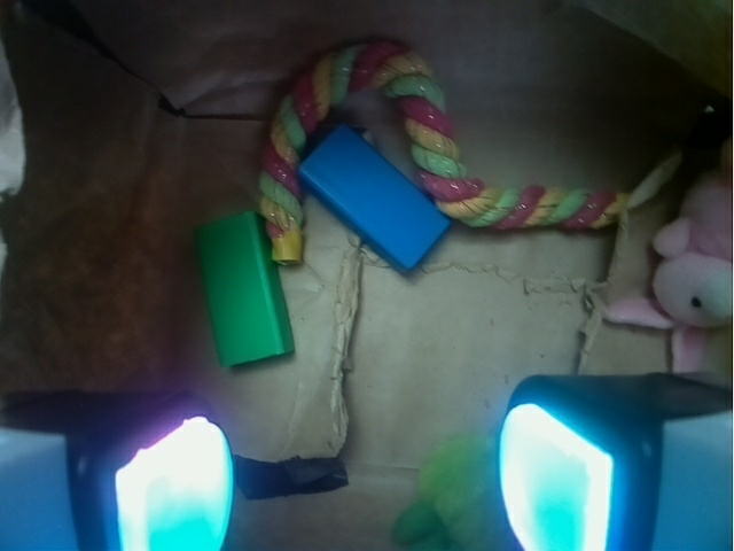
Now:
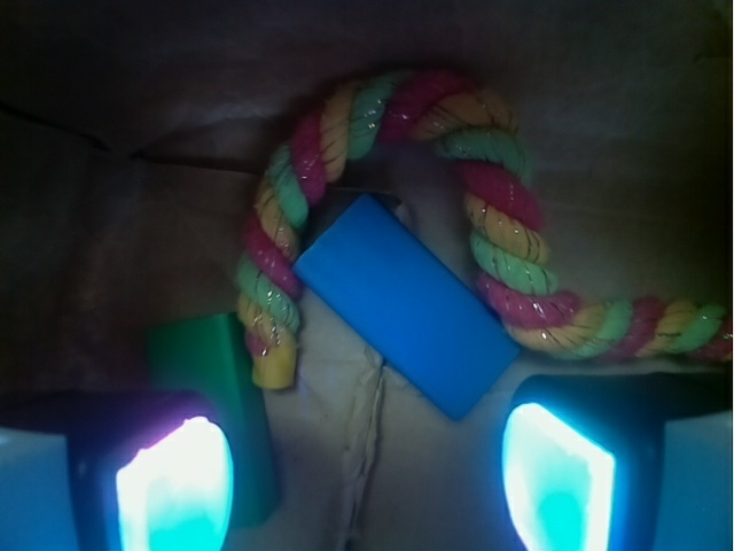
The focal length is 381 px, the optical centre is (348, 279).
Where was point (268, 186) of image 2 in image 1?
[279, 122]
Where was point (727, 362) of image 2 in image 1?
[600, 228]
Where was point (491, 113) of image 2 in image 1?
[416, 66]
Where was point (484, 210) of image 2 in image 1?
[416, 126]
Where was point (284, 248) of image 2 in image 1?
[291, 164]
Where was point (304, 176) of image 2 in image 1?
[303, 113]
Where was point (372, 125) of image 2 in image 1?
[345, 78]
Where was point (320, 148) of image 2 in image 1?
[313, 95]
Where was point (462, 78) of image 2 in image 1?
[398, 46]
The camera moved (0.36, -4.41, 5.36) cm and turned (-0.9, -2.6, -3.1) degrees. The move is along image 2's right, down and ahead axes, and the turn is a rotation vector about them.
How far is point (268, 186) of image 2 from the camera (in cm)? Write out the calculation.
In image 1: (279, 122)
Lens distortion: small
Without the rotation = (279, 122) rotated by (0.9, 2.6, 3.1) degrees = (305, 113)
Parallax in y = 113 - 186 = -73 px
Pixels from centre = 113 - 279 = -166 px
Depth = (focal length * move down - pixels from centre * move ahead) / parallax = (381 * (-4.41) - (-166) * 5.36) / (-73) = (-1680.21 - (-889.76)) / (-73) = -790.45 / (-73) = 10.8 cm
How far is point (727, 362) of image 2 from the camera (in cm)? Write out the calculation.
In image 1: (600, 228)
Lens distortion: too large to triangulate
Estimated depth ~ 10.5 cm
